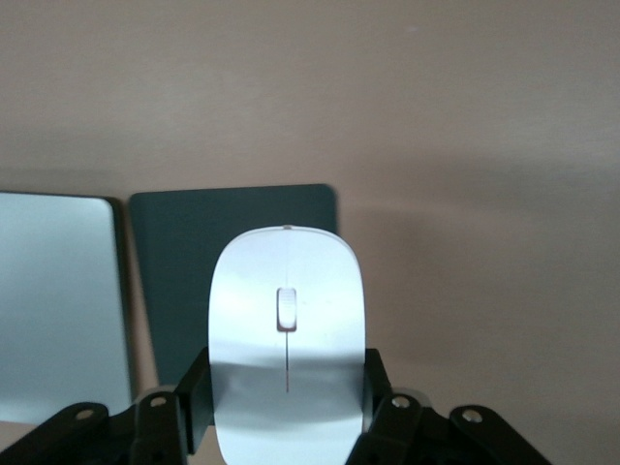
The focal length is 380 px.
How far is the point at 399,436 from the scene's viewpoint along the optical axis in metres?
0.09

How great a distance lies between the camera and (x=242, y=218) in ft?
0.93

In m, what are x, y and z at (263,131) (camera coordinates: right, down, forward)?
(-0.036, -0.075, 0.268)

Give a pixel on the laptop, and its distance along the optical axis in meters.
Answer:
(58, 301), 0.306 meters

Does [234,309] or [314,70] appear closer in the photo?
[234,309]

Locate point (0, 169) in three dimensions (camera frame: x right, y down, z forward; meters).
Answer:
(-0.247, -0.053, 0.294)

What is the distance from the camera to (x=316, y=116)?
0.860 feet

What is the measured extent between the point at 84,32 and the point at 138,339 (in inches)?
9.41

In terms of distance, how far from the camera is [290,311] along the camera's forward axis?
135mm

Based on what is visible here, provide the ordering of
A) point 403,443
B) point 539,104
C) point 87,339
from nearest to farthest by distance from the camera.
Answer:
point 403,443 < point 539,104 < point 87,339

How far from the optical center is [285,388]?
13.7cm

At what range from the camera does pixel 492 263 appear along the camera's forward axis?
0.27 m

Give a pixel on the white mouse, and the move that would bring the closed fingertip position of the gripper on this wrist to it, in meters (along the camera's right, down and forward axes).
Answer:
(288, 321), offset (0.001, -0.032, -0.029)

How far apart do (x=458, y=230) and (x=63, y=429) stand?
249mm

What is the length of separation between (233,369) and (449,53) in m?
0.23

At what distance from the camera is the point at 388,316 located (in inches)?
11.45

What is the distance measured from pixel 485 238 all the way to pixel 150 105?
26.2 centimetres

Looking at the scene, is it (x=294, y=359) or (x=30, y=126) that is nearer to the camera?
(x=294, y=359)

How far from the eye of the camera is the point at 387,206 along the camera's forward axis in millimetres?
272
